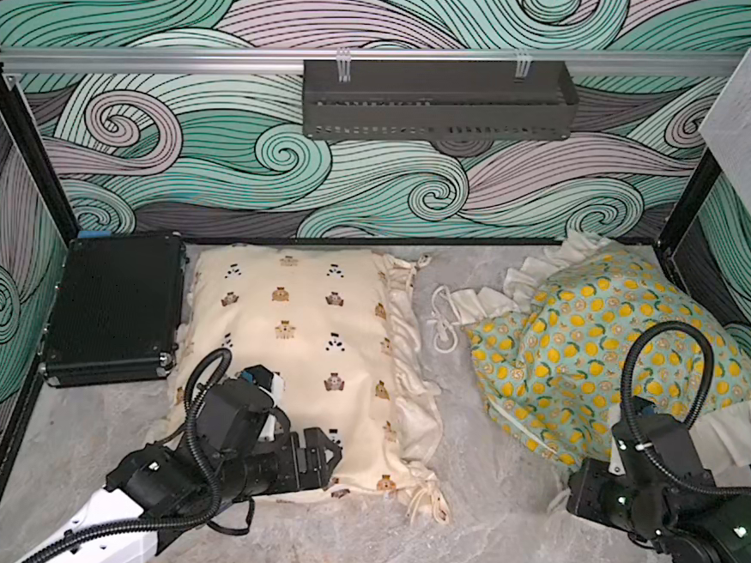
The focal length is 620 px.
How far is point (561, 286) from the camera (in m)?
1.036
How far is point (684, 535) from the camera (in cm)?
54.0
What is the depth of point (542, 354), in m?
1.004
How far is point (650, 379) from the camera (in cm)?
90.7
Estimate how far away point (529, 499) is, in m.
0.903
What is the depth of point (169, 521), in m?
0.538
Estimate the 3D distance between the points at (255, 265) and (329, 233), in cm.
27.3
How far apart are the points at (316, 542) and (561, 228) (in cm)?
77.9
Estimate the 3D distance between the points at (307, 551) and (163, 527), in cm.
37.1
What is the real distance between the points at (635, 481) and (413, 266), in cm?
61.1
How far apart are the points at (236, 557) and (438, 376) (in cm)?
42.1
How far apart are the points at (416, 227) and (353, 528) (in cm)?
61.3
